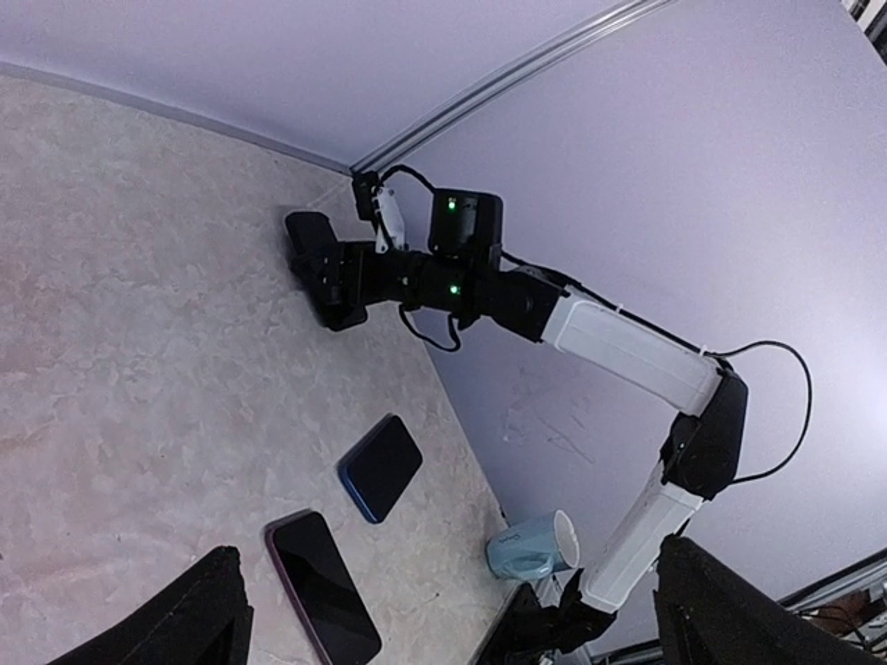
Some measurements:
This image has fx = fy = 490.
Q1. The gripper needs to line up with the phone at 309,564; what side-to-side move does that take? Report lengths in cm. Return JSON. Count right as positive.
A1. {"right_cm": -11.5}

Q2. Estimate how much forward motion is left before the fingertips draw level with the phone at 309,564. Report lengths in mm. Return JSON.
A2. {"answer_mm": 188}

